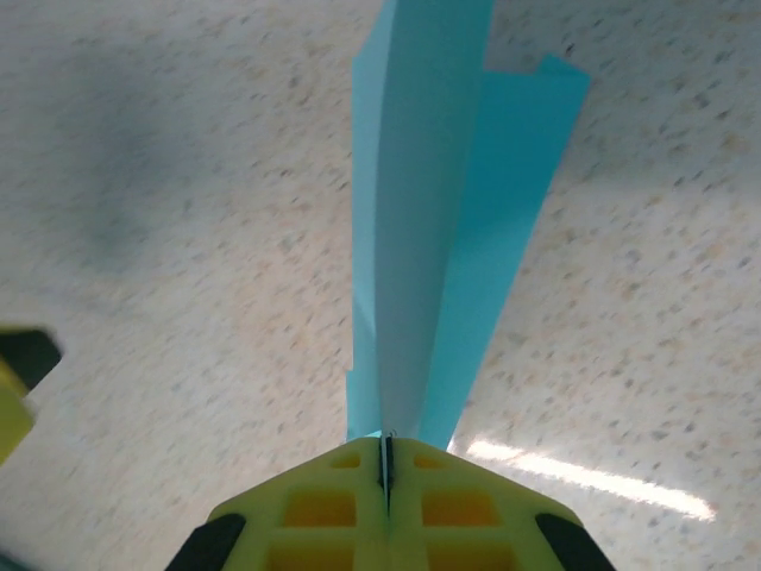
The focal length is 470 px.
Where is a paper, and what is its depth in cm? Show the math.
Location: (458, 143)
Edges: (347, 395), (488, 28)
Apparent size = √((488 - 347)² + (395 - 28)²) = 393 px
Real size ≈ 16.1 cm
Distance from the camera = focal length × real size / apparent size = 470 × 16.1 / 393 = 19.3 cm
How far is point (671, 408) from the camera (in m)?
0.163
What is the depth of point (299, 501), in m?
0.071
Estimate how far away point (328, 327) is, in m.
0.216
